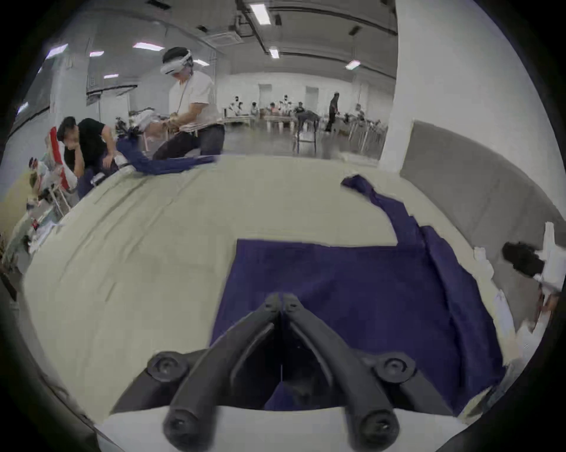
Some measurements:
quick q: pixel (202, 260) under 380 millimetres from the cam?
yes
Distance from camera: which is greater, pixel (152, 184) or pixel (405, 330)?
pixel (152, 184)
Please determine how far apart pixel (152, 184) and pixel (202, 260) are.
523 millimetres
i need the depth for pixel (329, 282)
224 millimetres
